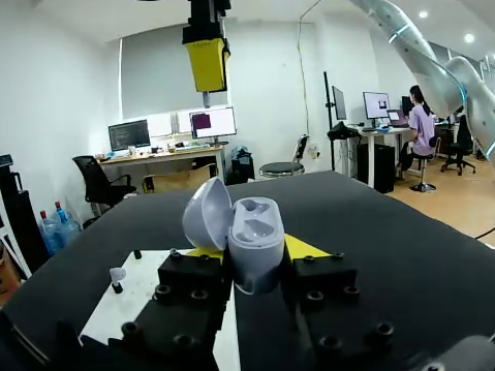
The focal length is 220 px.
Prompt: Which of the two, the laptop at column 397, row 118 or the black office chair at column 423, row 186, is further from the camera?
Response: The laptop.

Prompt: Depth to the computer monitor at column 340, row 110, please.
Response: 230.2 cm.

